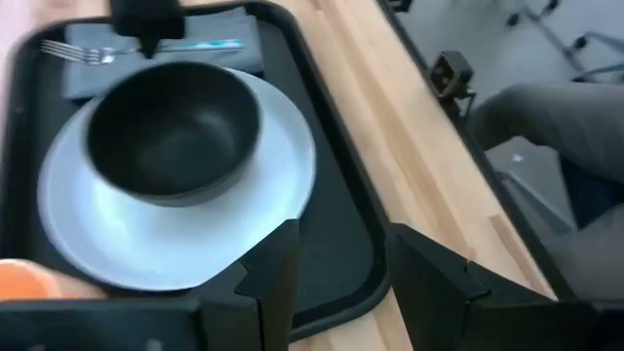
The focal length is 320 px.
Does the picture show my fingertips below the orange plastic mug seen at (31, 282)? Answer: no
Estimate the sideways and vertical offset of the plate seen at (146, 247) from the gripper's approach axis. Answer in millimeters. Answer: left: 183 millimeters, then down: 121 millimeters
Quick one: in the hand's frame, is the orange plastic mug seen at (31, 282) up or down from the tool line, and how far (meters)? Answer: down: 0.090 meters
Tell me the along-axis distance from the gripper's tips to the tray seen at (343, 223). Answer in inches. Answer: 9.1 inches
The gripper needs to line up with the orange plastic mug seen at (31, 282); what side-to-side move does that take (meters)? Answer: left: 0.212 meters
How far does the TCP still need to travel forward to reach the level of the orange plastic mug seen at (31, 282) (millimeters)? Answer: 86 millimeters
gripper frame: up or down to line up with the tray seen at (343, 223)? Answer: down
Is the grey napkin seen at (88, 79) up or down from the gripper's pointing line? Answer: up
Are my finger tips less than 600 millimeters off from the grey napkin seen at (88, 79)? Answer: yes
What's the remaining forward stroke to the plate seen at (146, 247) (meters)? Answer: 0.181 meters
